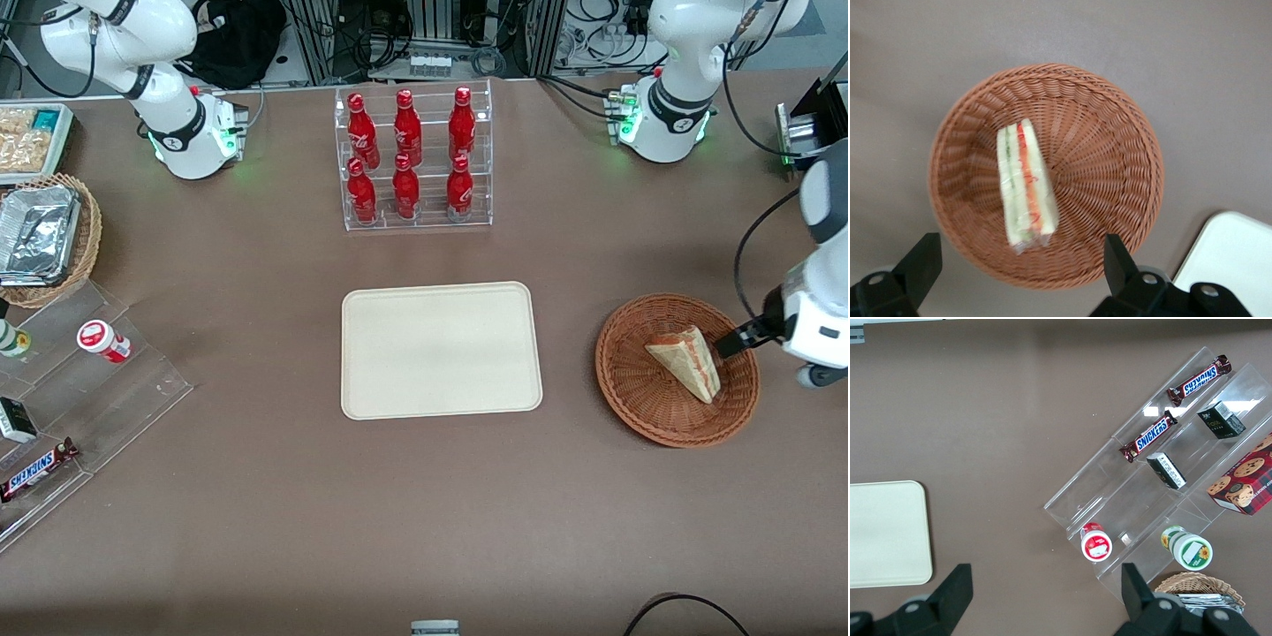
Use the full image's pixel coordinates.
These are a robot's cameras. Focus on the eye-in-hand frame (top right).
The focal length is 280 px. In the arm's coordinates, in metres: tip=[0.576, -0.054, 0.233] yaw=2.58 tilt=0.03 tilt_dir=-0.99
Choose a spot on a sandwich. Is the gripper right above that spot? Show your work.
Sandwich: at (1024, 184)
Spot straight below the gripper: (1037, 177)
Gap right in the picture ≈ -0.015 m
Gap up in the picture ≈ -0.007 m
Picture right, in the arm's axes = (cos(yaw), sin(yaw)) = (cos(2.58), sin(2.58)) = (-0.846, 0.533)
Picture up, in the arm's axes = (-sin(yaw), cos(yaw)) = (-0.533, -0.846)
Move = gap right × picture right + gap up × picture up = -0.015 × (-0.846, 0.533) + (-0.007) × (-0.533, -0.846) = (0.016, -0.002) m
Target = tip + move = (0.576, -0.054) + (0.016, -0.002) = (0.592, -0.056) m
Length of the move = √(0.016² + (-0.002)²) = 0.016 m
Lined up (within 0.02 m)? 0.016 < 0.02, so yes
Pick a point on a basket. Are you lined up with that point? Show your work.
Basket: at (1115, 117)
Spot straight below the gripper: (1037, 177)
Gap right in the picture ≈ 0.095 m
Gap up in the picture ≈ 0.062 m
Picture right, in the arm's axes = (cos(yaw), sin(yaw)) = (cos(2.58), sin(2.58)) = (-0.846, 0.533)
Picture up, in the arm's axes = (-sin(yaw), cos(yaw)) = (-0.533, -0.846)
Move = gap right × picture right + gap up × picture up = 0.095 × (-0.846, 0.533) + 0.062 × (-0.533, -0.846) = (-0.113, -0.002) m
Target = tip + move = (0.576, -0.054) + (-0.113, -0.002) = (0.463, -0.056) m
Length of the move = √((-0.113)² + (-0.002)²) = 0.113 m
Lined up (within 0.02 m)? 0.113 ≥ 0.02, so no
